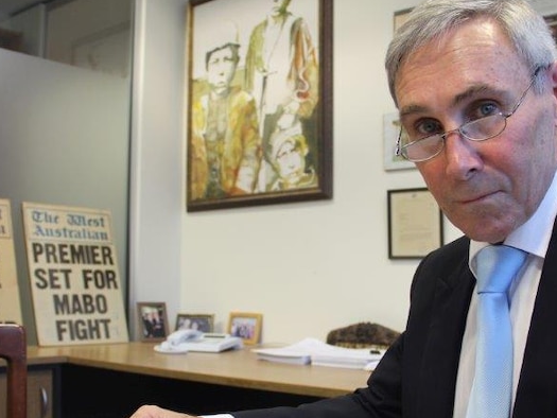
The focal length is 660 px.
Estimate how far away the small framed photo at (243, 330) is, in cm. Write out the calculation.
Opposite edges: (227, 328), (262, 328)
Physical size across the view ~ 16.5 cm
Size in pixels = 262 - 227 = 35 px
Depth = focal length * physical size / size in pixels = 660 * 16.5 / 35 = 311.1 cm
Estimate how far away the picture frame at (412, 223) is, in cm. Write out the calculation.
Opposite edges: (415, 188), (415, 259)
Physical size across the view ~ 28.2 cm
Size in pixels = 259 - 188 = 71 px
Depth = focal length * physical size / size in pixels = 660 * 28.2 / 71 = 262.1 cm
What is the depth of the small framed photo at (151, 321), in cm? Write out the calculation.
Opposite edges: (153, 301), (153, 341)
Physical size across the view ~ 19.7 cm
Size in pixels = 341 - 301 = 40 px
Depth = focal length * physical size / size in pixels = 660 * 19.7 / 40 = 325.1 cm
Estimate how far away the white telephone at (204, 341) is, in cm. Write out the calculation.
Opposite edges: (154, 347), (242, 345)
Physical size across the view ~ 37.2 cm
Size in pixels = sqrt((242 - 154)**2 + (347 - 345)**2) = 88 px
Depth = focal length * physical size / size in pixels = 660 * 37.2 / 88 = 279.0 cm
